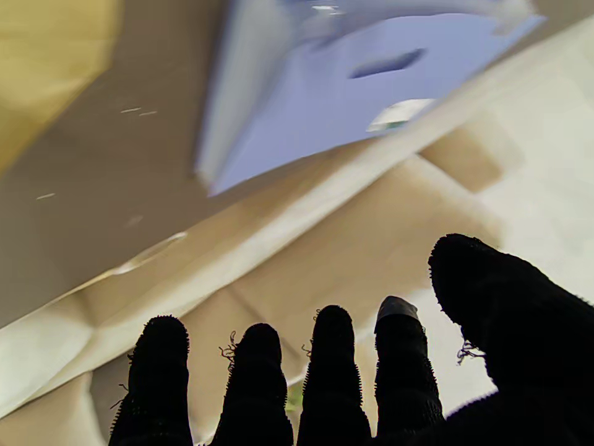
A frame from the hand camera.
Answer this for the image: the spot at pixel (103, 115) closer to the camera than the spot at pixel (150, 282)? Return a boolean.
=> true
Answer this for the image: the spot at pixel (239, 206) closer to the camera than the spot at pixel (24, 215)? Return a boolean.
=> false
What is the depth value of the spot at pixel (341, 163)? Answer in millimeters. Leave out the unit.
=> 609
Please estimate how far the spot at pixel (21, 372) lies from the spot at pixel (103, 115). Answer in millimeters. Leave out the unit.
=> 612
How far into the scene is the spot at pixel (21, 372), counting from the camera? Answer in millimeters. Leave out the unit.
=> 626
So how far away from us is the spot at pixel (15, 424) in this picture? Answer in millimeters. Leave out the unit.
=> 628
